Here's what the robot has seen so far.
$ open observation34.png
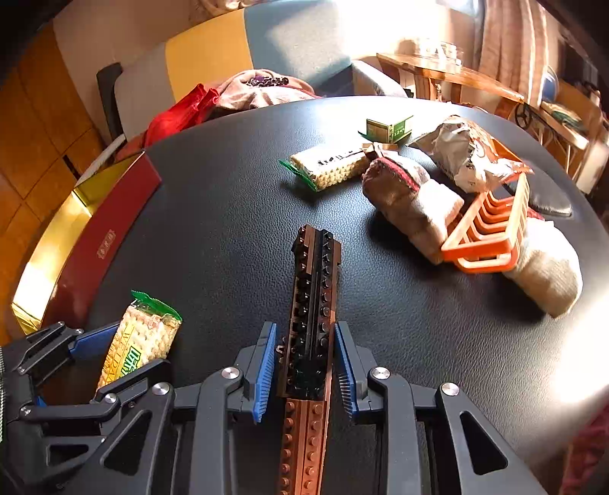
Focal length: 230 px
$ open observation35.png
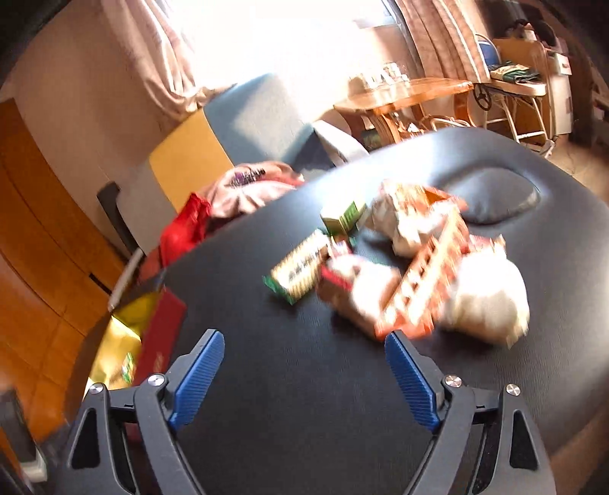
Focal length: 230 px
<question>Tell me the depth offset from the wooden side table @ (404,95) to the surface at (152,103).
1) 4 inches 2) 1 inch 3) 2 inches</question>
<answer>1</answer>
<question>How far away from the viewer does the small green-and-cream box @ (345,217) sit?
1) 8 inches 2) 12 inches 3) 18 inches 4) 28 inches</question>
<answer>2</answer>
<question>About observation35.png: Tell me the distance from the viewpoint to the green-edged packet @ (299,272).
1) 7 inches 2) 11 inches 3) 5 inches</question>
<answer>2</answer>
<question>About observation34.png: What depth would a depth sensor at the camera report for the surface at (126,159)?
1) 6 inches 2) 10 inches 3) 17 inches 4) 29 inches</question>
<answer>2</answer>
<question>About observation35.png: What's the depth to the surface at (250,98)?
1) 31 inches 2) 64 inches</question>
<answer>1</answer>
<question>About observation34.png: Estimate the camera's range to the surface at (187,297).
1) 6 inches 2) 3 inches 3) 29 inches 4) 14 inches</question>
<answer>1</answer>
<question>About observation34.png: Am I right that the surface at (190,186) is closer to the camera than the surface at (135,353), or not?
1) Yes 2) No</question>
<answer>2</answer>
